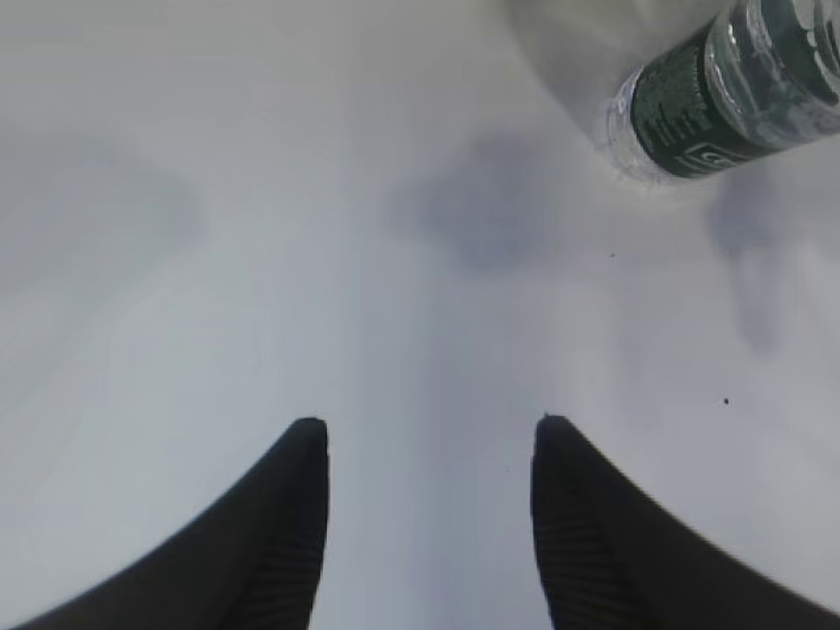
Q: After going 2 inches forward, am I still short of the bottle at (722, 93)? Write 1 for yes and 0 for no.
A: 1
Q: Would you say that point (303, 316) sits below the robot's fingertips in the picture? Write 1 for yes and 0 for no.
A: 0.
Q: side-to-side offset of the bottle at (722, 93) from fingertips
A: Right 4.2 inches.
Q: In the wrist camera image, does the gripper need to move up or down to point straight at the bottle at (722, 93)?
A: Up.
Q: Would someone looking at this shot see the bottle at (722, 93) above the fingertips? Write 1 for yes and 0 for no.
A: 1.
